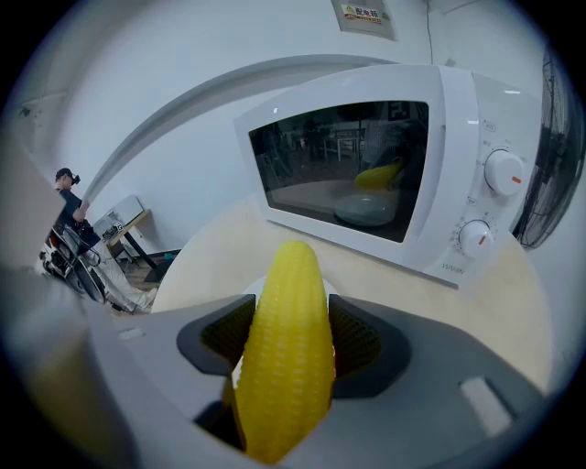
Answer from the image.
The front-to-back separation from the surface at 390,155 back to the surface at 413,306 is 2.1 centimetres.
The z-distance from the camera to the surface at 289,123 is 16.4 centimetres.
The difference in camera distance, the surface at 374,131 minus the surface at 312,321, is 4.4 centimetres.
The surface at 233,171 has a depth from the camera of 105.9 centimetres.
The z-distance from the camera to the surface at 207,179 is 108.1 centimetres.
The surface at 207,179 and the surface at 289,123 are 122.8 centimetres apart.
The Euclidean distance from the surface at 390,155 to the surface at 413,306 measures 19.4 centimetres.
